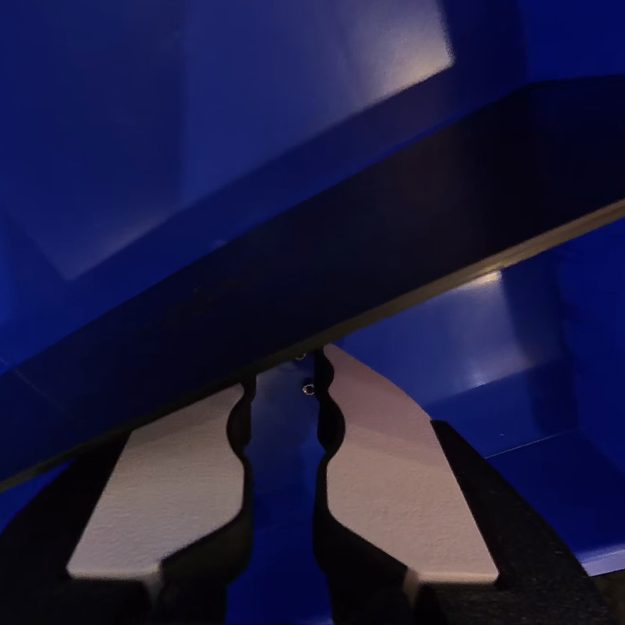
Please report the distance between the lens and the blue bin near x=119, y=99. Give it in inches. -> 4.3
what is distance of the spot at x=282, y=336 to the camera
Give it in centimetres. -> 5.9
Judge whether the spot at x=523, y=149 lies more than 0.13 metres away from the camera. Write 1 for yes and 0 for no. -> 0
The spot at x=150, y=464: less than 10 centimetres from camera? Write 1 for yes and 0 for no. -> 1
